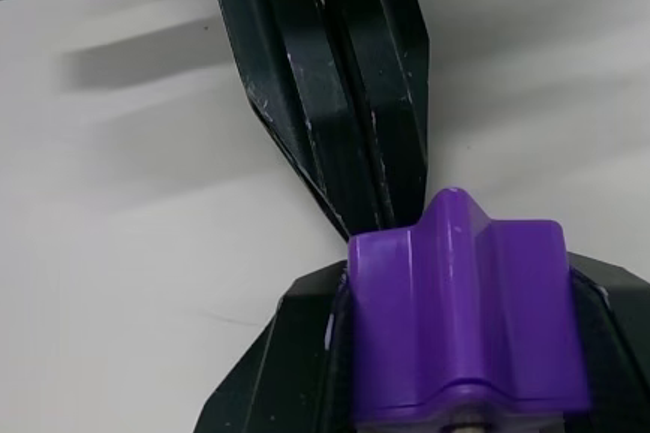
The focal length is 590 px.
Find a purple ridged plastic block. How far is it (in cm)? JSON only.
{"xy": [466, 337], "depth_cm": 6.9}
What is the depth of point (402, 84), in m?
0.098
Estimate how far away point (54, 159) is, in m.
0.122
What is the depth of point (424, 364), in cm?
7.4
